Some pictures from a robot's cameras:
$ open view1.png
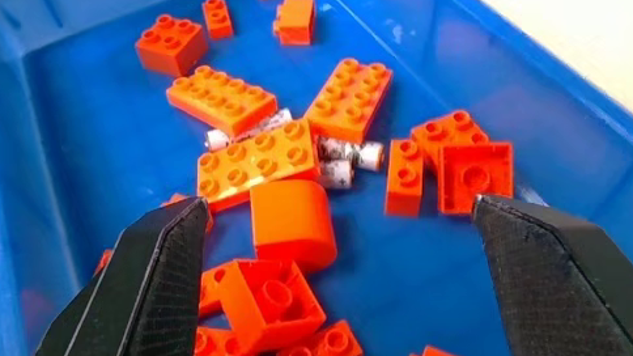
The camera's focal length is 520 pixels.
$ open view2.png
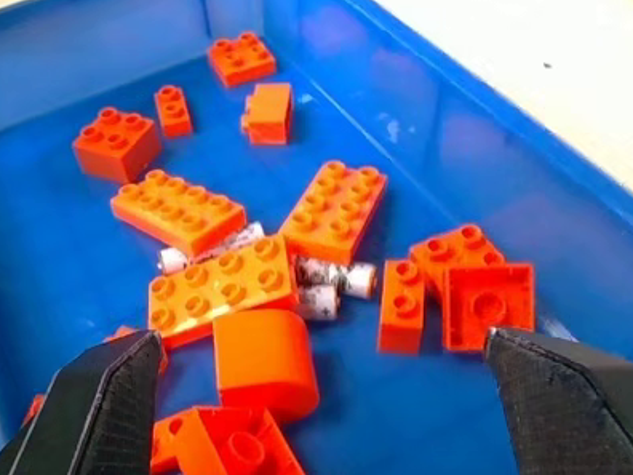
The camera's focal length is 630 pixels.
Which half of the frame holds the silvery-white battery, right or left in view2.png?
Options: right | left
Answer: left
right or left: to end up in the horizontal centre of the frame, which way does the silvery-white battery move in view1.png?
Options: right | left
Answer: right
